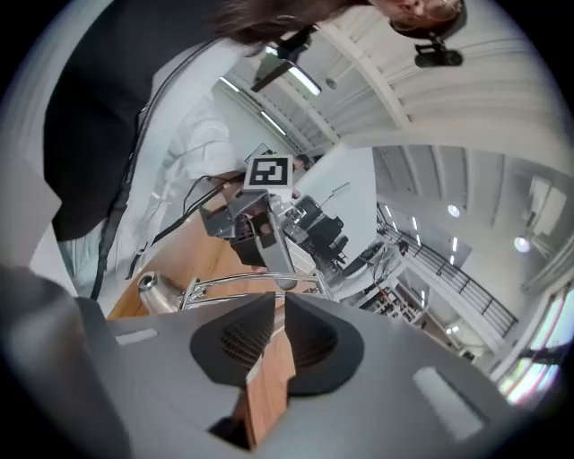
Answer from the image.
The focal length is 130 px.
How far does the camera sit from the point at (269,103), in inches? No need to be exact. 143 inches.
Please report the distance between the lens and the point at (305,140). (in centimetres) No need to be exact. 425 centimetres.
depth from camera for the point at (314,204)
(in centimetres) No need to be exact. 321 centimetres.
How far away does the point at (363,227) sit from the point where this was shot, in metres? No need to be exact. 4.44 metres.
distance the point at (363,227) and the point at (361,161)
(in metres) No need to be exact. 2.28 metres.
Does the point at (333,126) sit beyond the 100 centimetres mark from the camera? Yep.
